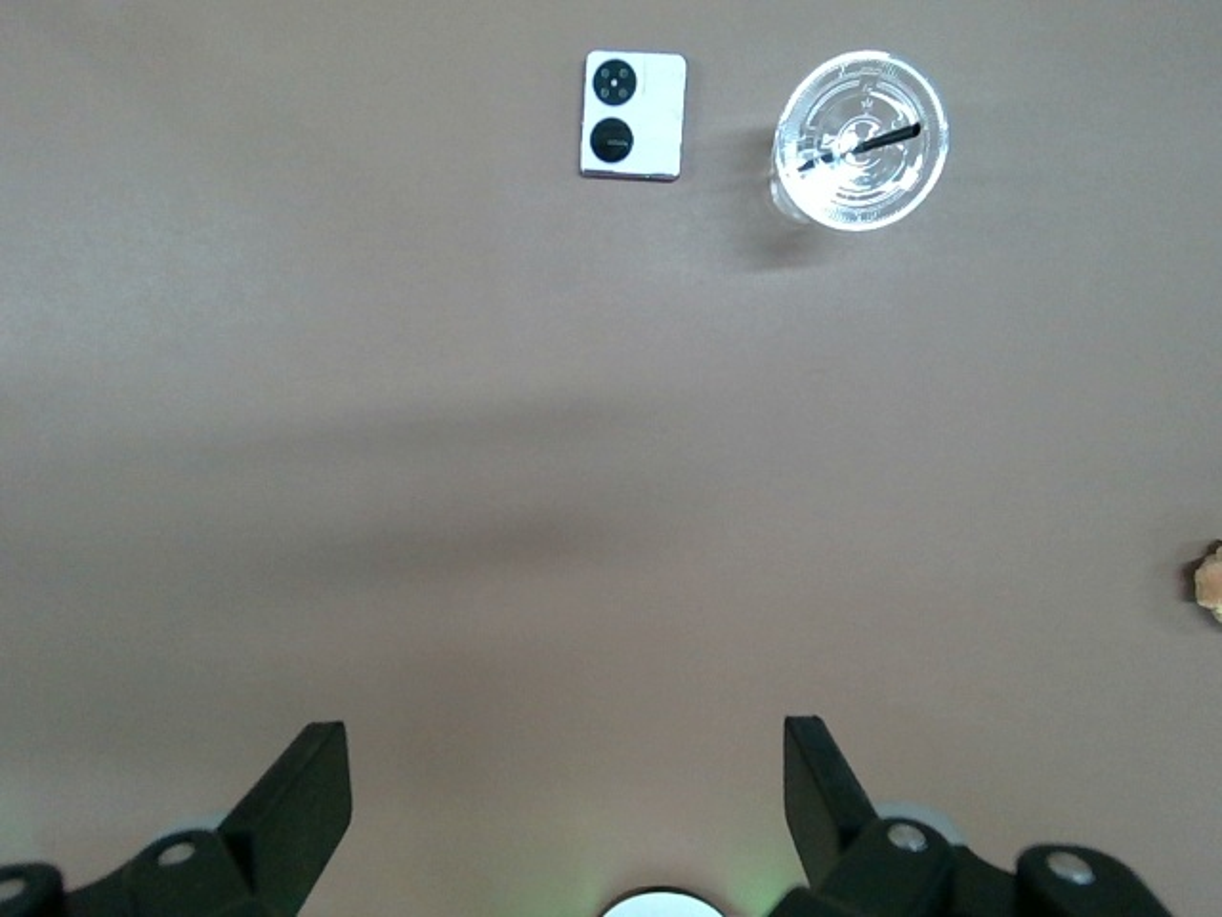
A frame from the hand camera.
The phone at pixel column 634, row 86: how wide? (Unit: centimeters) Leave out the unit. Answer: 7.4
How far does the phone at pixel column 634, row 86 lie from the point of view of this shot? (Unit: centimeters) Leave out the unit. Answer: 53.9
